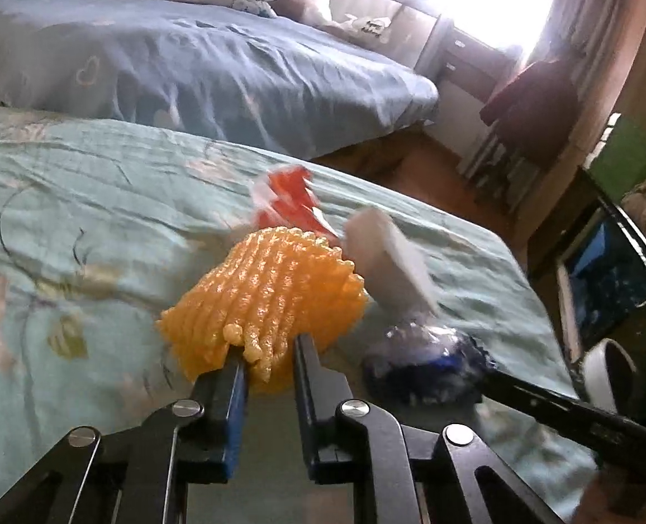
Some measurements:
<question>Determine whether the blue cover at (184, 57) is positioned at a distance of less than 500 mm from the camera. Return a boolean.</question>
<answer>true</answer>
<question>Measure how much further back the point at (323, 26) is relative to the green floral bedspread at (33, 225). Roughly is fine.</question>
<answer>1591 mm</answer>
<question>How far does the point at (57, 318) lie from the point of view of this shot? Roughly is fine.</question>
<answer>133 mm</answer>
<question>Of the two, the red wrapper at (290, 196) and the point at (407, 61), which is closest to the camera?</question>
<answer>the red wrapper at (290, 196)</answer>
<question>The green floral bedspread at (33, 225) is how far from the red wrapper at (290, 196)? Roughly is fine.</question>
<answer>171 mm</answer>
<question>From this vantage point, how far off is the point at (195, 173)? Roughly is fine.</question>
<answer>263 mm</answer>
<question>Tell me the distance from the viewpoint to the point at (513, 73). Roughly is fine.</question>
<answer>1770 mm</answer>
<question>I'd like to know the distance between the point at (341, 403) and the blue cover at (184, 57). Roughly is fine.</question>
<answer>437 mm</answer>
